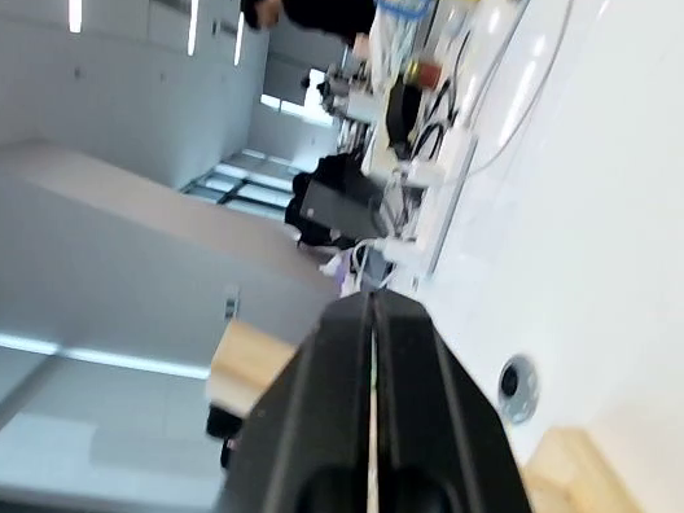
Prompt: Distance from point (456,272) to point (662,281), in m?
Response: Approx. 0.313 m

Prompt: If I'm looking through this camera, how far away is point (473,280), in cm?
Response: Approx. 46.4 cm

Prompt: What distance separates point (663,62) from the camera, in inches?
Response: Approx. 9.9 in

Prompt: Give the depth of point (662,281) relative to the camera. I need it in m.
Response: Approx. 0.211 m

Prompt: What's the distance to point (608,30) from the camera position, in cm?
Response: Approx. 32.3 cm

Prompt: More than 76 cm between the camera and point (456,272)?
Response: No

